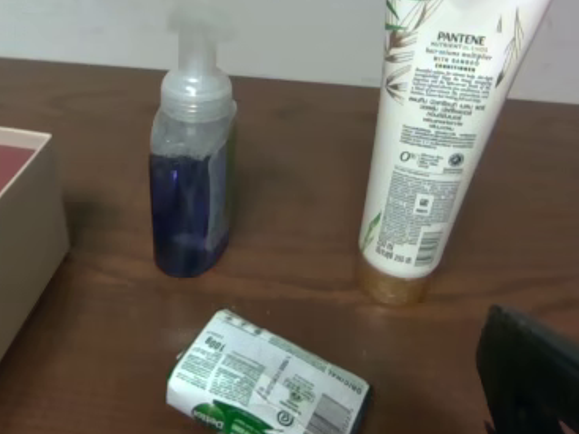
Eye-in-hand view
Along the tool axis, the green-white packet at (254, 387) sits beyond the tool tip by 10 cm.
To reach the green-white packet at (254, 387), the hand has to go right.
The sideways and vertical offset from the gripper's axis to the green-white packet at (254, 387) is 1 cm right and 12 cm down.
